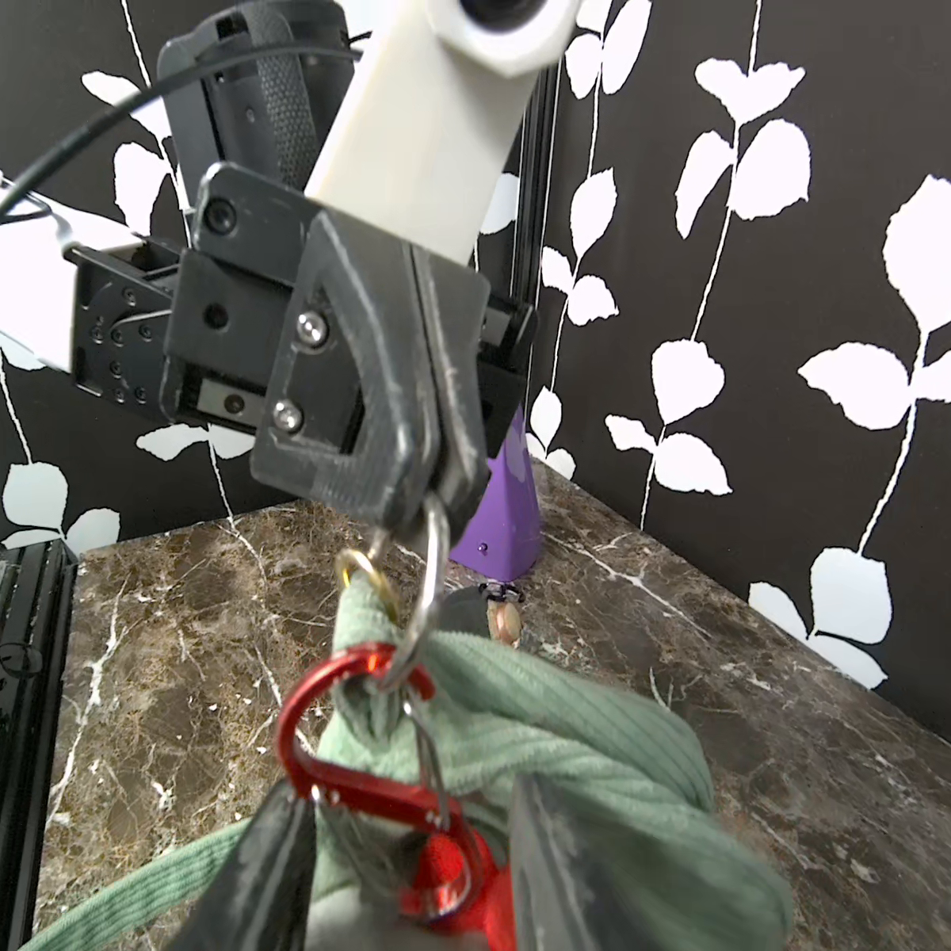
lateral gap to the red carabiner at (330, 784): 0.5 inches left
